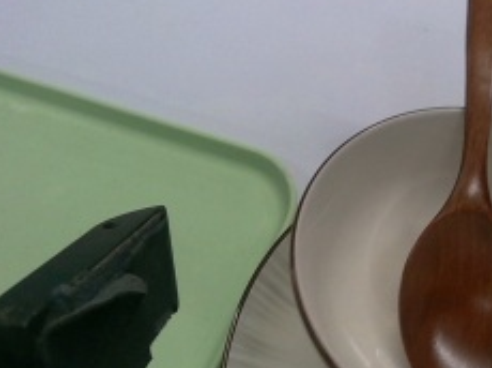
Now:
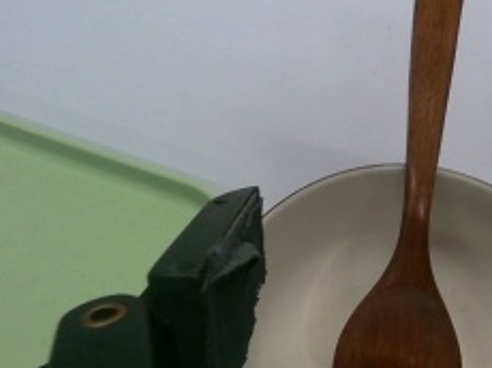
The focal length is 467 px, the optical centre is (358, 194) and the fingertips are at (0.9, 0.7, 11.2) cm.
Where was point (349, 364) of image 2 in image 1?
[414, 289]
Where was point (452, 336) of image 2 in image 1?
out of view
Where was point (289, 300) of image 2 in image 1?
[354, 238]
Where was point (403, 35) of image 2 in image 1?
[442, 34]
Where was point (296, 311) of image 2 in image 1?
[360, 248]
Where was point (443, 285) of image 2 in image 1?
out of view
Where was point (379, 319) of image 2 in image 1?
[441, 246]
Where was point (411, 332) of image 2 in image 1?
[470, 259]
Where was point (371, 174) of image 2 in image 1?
[432, 115]
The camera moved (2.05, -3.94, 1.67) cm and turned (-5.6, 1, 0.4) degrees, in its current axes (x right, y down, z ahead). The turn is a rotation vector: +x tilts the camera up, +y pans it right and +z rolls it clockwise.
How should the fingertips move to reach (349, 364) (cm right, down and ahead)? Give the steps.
Same point in image 1: (414, 289)
Lens distortion: small
Corrected for the turn = (414, 289) rotated by (5.6, -1, -0.4) degrees = (405, 242)
Disparity in y = 242 - 364 = -122 px
Pixels from centre = 242 - 194 = 48 px
Depth = (focal length * move down - pixels from centre * move ahead) / disparity = (467 * (-3.94) - 48 * 1.67) / (-122) = (-1839.98 - 80.16) / (-122) = -1920.14 / (-122) = 15.7 cm
Right of the camera = (x - centre x) * depth / focal length = (349 - 358) * 15.7 / 467 = -0.3 cm
Down from the camera = (y - centre y) * depth / focal length = (364 - 194) * 15.7 / 467 = 5.7 cm
From the fingertips = (right, down, depth) - fingertips = (-0.3, 5.7, 15.7) - (0.9, 0.7, 11.2) = (-1.2, 5.0, 4.5) cm
Would the fingertips close on that exact spot? no
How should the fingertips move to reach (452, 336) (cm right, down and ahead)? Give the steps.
Same point in image 1: out of view, so can't triangulate
Depth by eye ~ 15.0 cm
Right of the camera = (x - centre x) * depth / focal length = (452 - 358) * 15.0 / 467 = 3.0 cm
Down from the camera = (y - centre y) * depth / focal length = (336 - 194) * 15.0 / 467 = 4.6 cm
From the fingertips = (right, down, depth) - fingertips = (3.0, 4.6, 15.0) - (0.9, 0.7, 11.2) = (2.1, 3.9, 3.8) cm
Would the fingertips close on that exact spot? no
